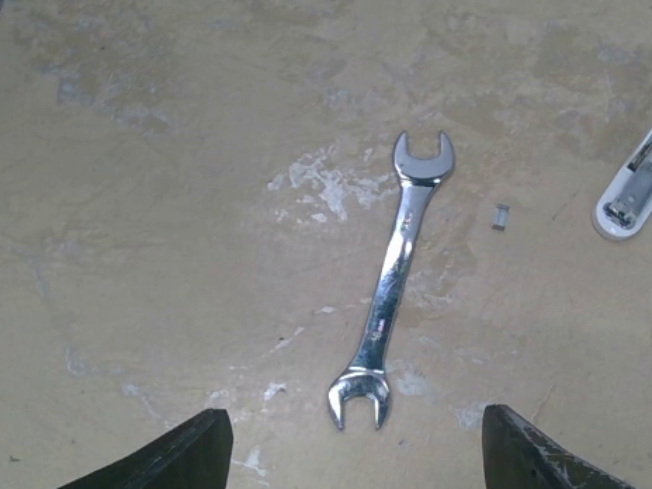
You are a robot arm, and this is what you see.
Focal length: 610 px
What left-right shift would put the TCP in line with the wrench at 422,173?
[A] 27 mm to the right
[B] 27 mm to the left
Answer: A
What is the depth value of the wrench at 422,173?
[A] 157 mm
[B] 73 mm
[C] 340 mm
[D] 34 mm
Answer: C
